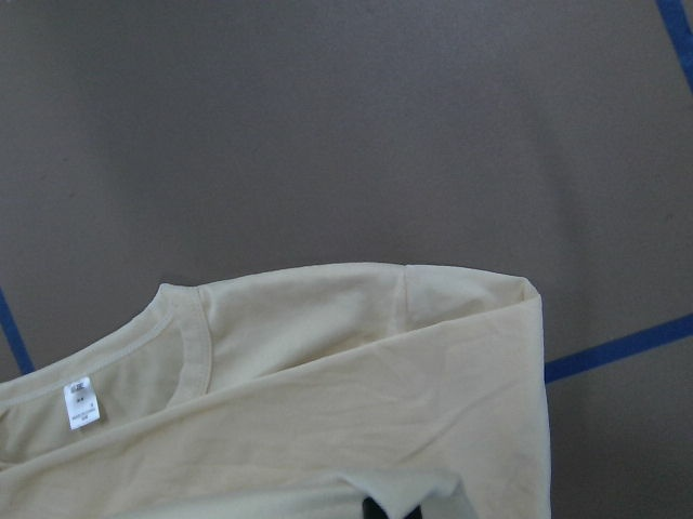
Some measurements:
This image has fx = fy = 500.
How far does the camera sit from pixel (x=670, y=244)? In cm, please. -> About 24.0 cm.
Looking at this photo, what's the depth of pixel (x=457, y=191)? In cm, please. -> About 25.5 cm.
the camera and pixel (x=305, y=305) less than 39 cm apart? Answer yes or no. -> Yes.
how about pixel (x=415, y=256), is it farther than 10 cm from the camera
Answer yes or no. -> Yes.
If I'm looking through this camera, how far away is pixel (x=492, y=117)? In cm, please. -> About 25.0 cm.
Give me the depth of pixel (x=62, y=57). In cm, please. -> About 28.9 cm.
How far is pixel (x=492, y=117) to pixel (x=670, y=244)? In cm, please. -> About 10.5 cm.
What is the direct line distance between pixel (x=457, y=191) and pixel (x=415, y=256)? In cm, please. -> About 3.9 cm.
